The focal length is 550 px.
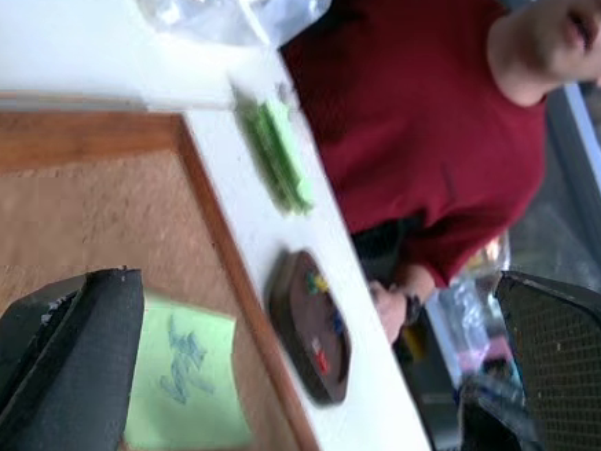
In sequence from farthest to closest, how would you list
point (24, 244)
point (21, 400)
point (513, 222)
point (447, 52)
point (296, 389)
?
point (513, 222) > point (447, 52) > point (296, 389) > point (24, 244) > point (21, 400)

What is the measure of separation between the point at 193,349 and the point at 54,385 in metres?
0.15

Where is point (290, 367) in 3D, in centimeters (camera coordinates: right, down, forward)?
(-0.6, 8.5, 32.0)

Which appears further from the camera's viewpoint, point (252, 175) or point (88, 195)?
point (252, 175)

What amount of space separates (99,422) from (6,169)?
0.10 metres

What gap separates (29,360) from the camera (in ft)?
0.20

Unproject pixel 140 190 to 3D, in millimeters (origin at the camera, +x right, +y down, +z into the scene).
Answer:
(-64, -14, 214)

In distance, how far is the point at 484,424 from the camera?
0.19 m

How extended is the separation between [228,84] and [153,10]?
92mm

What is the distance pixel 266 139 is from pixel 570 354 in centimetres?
34.6

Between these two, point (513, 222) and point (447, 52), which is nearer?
point (447, 52)

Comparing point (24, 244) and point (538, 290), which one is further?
point (24, 244)

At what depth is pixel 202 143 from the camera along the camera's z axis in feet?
1.00

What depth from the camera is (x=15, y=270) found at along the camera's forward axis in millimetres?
142

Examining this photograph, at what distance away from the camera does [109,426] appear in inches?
3.09

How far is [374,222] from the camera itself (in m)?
0.84

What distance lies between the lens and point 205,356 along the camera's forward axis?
216mm

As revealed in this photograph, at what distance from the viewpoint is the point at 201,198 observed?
262 mm

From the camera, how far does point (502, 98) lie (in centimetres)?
79.6

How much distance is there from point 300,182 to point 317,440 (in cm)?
20.2

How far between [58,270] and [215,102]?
0.21 metres

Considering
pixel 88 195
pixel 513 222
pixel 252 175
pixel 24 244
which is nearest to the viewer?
pixel 24 244

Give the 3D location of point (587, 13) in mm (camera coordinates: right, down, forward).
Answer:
(338, -251, 669)
